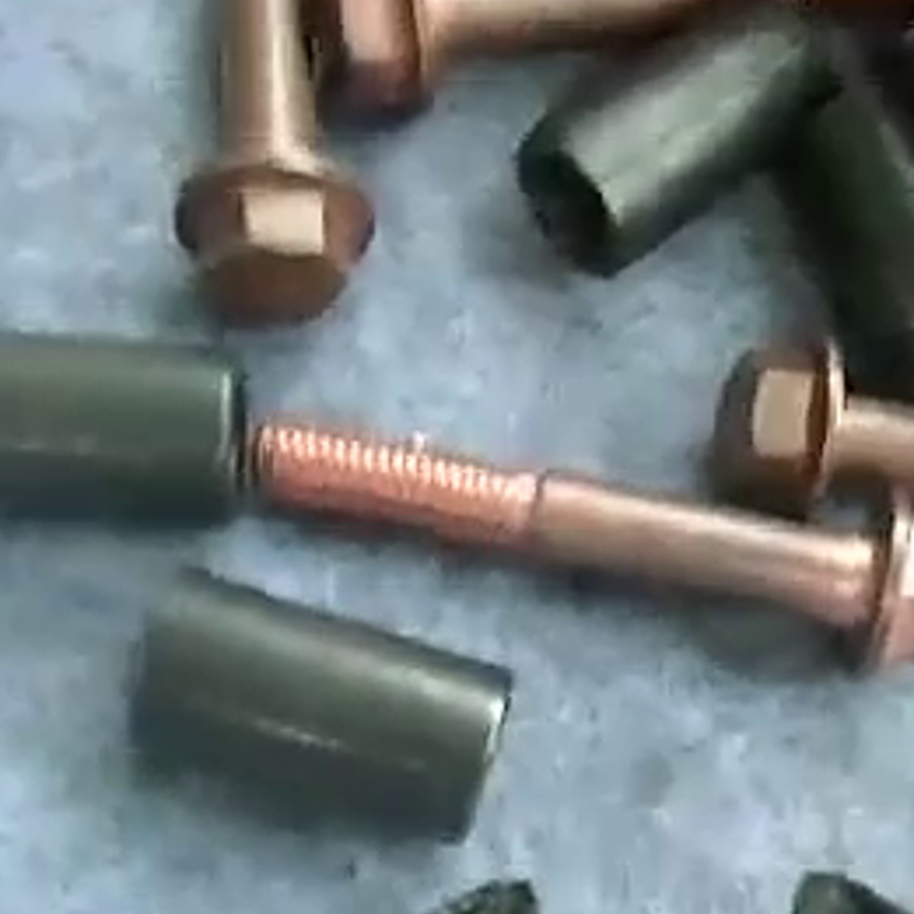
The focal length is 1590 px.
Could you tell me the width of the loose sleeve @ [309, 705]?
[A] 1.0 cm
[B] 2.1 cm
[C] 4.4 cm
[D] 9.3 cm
[B] 2.1 cm

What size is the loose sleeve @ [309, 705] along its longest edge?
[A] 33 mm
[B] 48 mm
[A] 33 mm

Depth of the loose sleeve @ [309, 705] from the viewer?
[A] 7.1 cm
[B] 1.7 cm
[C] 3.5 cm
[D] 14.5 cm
[D] 14.5 cm

